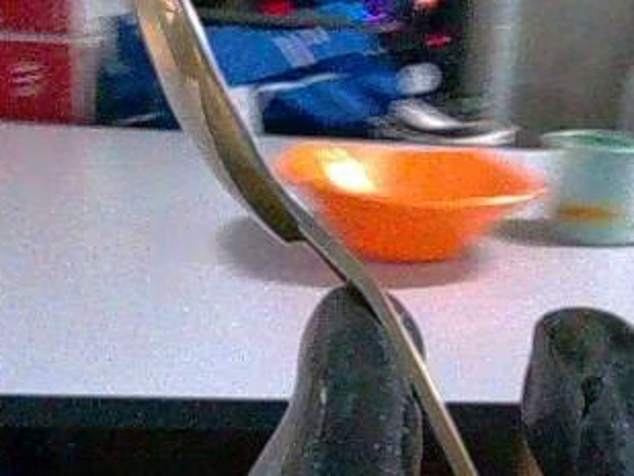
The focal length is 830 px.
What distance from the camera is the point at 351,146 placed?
66.2 centimetres

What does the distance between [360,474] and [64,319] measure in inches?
15.48

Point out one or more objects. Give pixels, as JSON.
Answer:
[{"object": "spoon", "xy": [197, 68]}]

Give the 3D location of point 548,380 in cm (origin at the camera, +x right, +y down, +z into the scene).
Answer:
(2.5, 1.6, 8.8)

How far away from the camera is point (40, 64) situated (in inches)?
41.94

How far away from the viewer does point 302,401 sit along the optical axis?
7.4 cm

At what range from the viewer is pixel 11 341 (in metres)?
0.40

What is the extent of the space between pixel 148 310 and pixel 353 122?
2.244 ft

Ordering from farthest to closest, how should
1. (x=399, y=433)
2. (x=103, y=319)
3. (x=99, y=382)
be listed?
(x=103, y=319), (x=99, y=382), (x=399, y=433)

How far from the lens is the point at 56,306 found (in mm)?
450

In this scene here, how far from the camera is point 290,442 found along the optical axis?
69mm

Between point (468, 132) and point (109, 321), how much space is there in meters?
0.78

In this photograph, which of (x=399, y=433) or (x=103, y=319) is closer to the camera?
(x=399, y=433)

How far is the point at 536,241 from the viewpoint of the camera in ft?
2.03

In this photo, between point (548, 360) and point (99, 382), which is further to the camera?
point (99, 382)

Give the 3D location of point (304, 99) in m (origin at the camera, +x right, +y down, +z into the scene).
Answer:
(-0.013, -0.173, 1.063)

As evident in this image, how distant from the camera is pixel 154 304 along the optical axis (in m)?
0.46

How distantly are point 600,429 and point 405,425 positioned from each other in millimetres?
18
